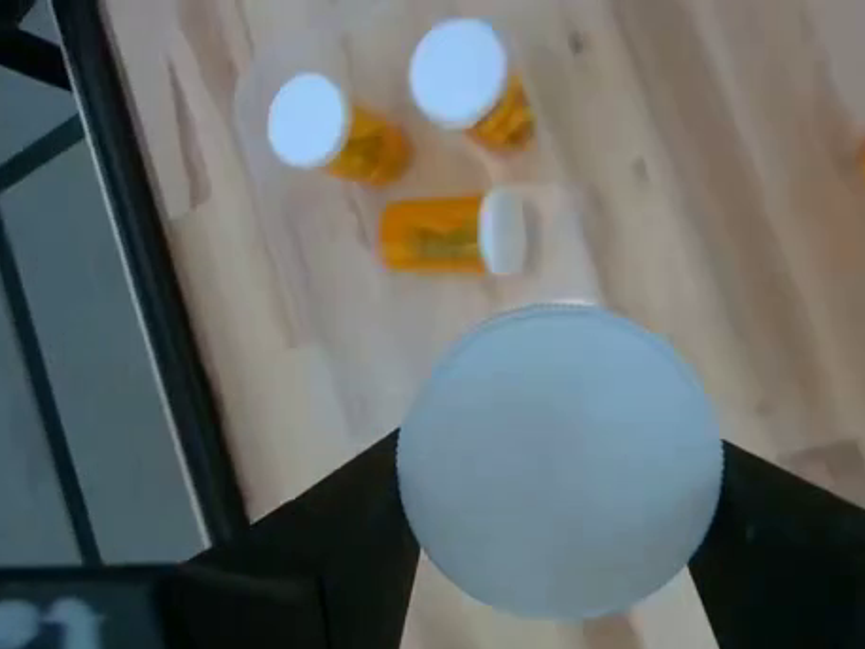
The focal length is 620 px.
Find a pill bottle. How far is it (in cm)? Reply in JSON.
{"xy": [330, 135], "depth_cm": 29.1}
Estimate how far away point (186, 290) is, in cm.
41.6
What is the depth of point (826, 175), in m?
0.282
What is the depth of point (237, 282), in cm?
40.1
